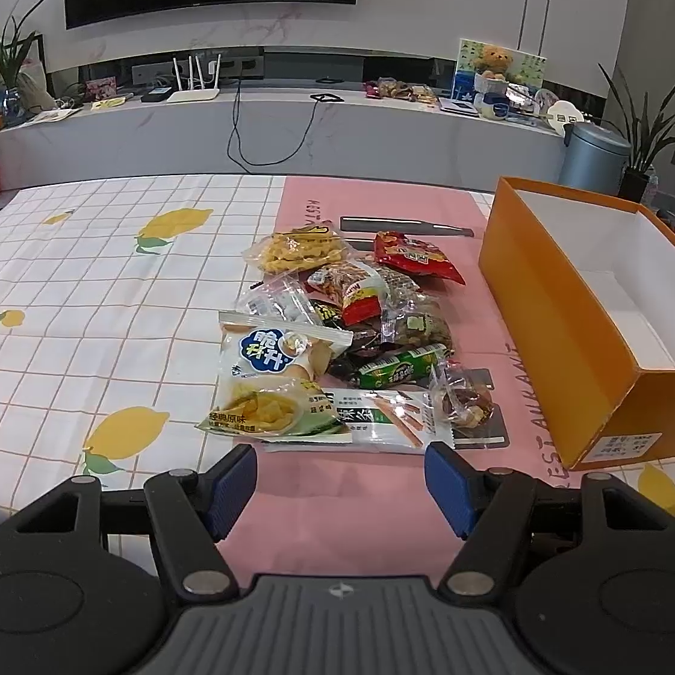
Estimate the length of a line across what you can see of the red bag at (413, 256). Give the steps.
Real size ≈ 9.7 cm
Edge pixels: (373, 242), (460, 274)
Size in pixels = √((460 - 373)² + (274 - 242)²) = 93 px
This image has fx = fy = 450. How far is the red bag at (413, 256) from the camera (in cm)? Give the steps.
Distance = focal length × real size / size in pixels = 450 × 9.7 / 93 = 46.9 cm
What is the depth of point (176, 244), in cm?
51.3
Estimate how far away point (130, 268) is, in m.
0.474
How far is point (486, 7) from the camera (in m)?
1.338
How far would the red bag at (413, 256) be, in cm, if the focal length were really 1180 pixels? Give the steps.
Distance = focal length × real size / size in pixels = 1180 × 9.7 / 93 = 123.1 cm
